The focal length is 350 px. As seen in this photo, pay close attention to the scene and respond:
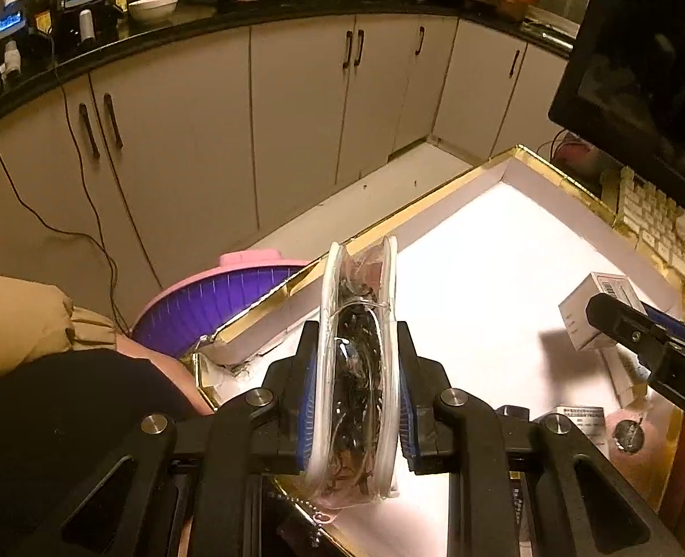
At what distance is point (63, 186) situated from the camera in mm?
514

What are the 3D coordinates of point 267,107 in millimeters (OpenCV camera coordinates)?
(-202, -446, 820)

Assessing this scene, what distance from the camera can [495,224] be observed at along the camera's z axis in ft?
0.843

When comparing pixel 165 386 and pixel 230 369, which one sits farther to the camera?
pixel 165 386

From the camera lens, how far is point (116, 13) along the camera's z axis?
1.543 feet

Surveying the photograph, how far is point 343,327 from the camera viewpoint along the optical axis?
0.116 m

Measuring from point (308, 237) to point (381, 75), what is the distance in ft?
2.120

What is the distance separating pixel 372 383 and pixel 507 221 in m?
0.220

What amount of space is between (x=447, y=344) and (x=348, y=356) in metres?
0.096

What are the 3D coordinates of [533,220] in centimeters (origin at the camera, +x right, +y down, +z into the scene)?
(16.7, -4.8, 26.9)

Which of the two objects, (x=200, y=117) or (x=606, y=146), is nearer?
(x=606, y=146)

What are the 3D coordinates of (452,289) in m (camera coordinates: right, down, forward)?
(0.069, 0.008, 0.211)

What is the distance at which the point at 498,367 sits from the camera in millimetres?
180

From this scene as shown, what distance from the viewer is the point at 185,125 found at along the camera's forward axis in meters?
0.670

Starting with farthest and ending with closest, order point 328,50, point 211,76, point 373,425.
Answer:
1. point 328,50
2. point 211,76
3. point 373,425

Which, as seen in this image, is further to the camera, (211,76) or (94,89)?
(211,76)

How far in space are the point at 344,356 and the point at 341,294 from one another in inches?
0.93

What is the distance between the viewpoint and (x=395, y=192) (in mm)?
1440

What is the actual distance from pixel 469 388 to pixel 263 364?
0.352 ft

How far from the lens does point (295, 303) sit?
0.164 metres

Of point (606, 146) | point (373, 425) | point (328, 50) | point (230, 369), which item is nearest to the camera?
point (373, 425)

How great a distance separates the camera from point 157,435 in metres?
0.069

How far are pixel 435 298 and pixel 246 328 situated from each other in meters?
0.115
